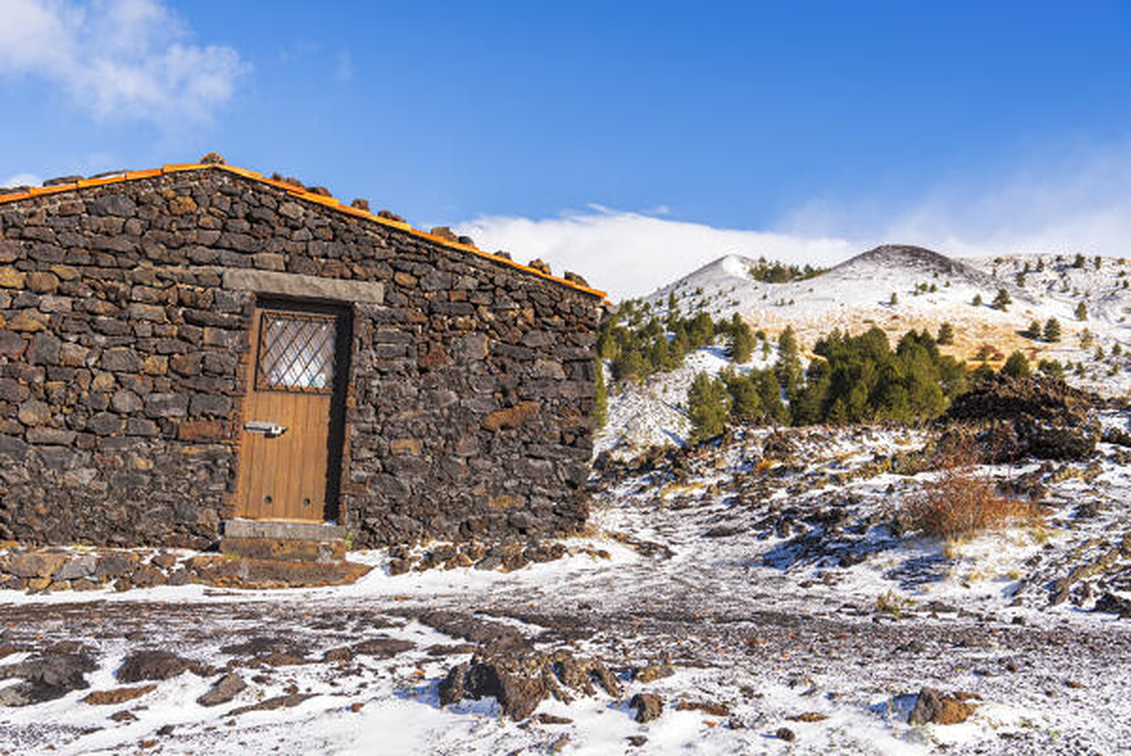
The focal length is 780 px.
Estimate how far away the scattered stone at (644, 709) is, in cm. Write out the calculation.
Edge pixels: (629, 704), (664, 704)
Physical size ≈ 14.2 cm
Size in pixels = 664 - 629 = 35 px
Depth = focal length × physical size / size in pixels = 780 × 14.2 / 35 = 316.5 cm
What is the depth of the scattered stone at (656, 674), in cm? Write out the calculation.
Edge pixels: (633, 678), (672, 666)
Physical size ≈ 19.1 cm
Size in pixels = √((672 - 633)² + (678 - 666)²) = 41 px
Depth = focal length × physical size / size in pixels = 780 × 19.1 / 41 = 363.4 cm
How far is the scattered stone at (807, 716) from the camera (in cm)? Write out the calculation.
Edge pixels: (787, 717), (828, 717)
Physical size ≈ 16.3 cm
Size in pixels = 828 - 787 = 41 px
Depth = focal length × physical size / size in pixels = 780 × 16.3 / 41 = 310.1 cm
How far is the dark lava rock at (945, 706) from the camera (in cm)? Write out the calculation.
Edge pixels: (910, 711), (974, 711)
Physical size ≈ 24.9 cm
Size in pixels = 974 - 910 = 64 px
Depth = focal length × physical size / size in pixels = 780 × 24.9 / 64 = 303.5 cm
